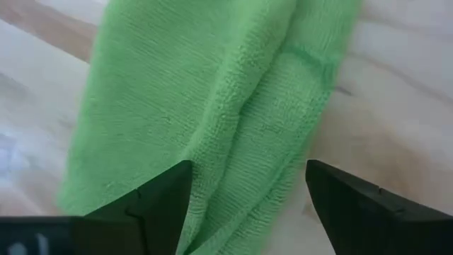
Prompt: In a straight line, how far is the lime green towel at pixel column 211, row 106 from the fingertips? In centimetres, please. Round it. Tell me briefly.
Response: 3 cm away.

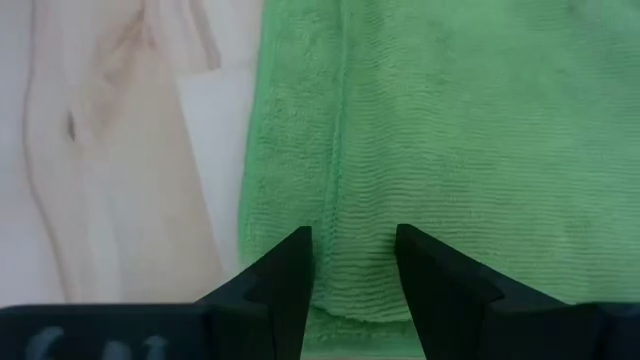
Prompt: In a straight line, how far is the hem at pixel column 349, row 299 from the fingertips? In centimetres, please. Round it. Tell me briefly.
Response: 2 cm away.

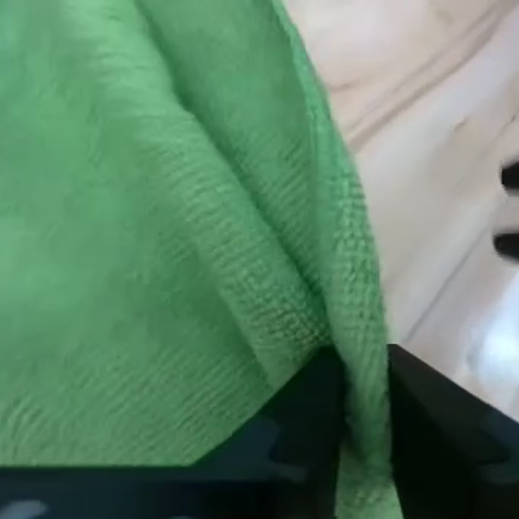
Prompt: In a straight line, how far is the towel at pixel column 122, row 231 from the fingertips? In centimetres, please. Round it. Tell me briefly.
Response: 7 cm away.

